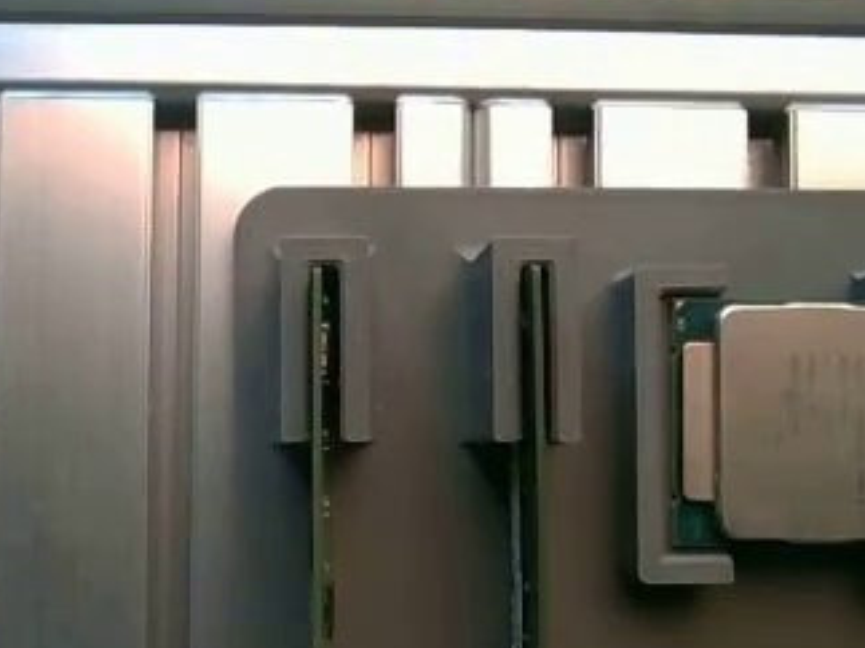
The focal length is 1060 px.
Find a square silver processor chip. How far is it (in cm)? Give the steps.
Position in the image: (823, 437)
Endpoints: (819, 306), (819, 542)
Span in pixels = 542 - 306 = 236 px
Physical span ~ 4.2 cm
Distance = focal length * physical span / span in pixels = 1060 * 4.2 / 236 = 18.9 cm
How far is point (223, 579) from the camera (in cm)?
20.6
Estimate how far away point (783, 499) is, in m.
0.188
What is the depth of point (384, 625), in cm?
19.9
